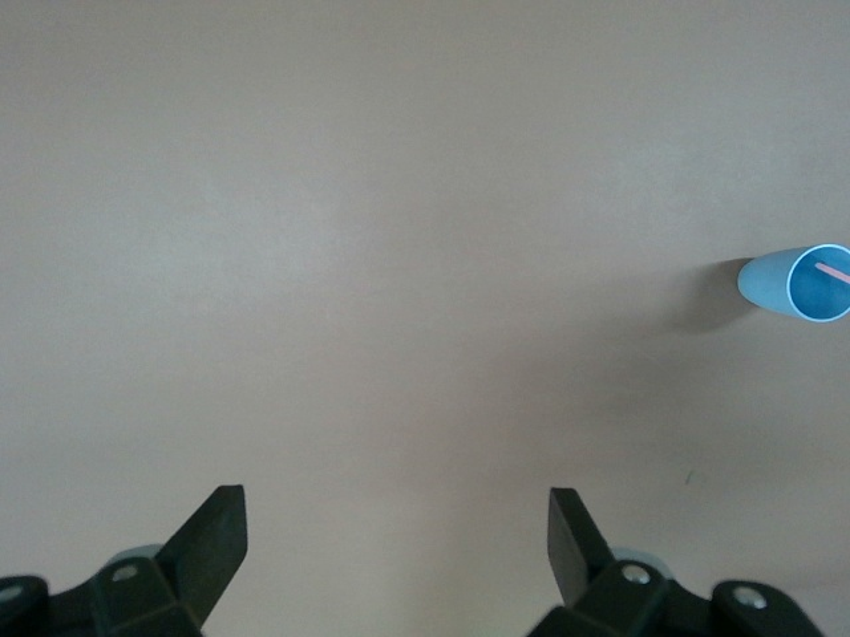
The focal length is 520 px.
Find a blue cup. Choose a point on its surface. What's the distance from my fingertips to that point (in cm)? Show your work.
Where the fingertips would meet: pixel (396, 518), depth ≈ 16.4 cm
Blue cup: pixel (802, 282), depth ≈ 58.5 cm
Forward = object depth - fingertip depth = 58.5 - 16.4 = 42.1 cm
Right of the fingertips ≈ 43.9 cm
Down from the fingertips ≈ -11.1 cm
Total distance = sqrt(forward^2 + right^2 + down^2) = sqrt(42.1^2 + 43.9^2 + (-11.1)^2) = 61.8 cm
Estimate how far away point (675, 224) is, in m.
0.60
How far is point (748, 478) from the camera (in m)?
0.64
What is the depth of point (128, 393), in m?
0.62
